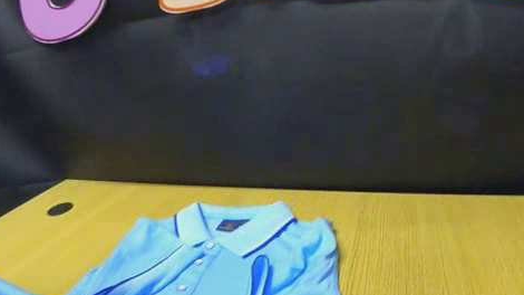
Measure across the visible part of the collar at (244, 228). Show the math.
True size: about 14.7 cm
Edge pixels: (176, 230), (283, 228)
Size in pixels = sqrt((283 - 176)^2 + (230 - 228)^2) = 107 px
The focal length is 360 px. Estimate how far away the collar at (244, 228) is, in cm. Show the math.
Depth = focal length * true size / size in pixels = 360 * 14.7 / 107 = 49.5 cm
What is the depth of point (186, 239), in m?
0.449
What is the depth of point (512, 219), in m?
0.445
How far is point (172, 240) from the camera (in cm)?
45.0
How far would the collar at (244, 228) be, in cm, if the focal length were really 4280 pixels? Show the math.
Depth = focal length * true size / size in pixels = 4280 * 14.7 / 107 = 588.0 cm
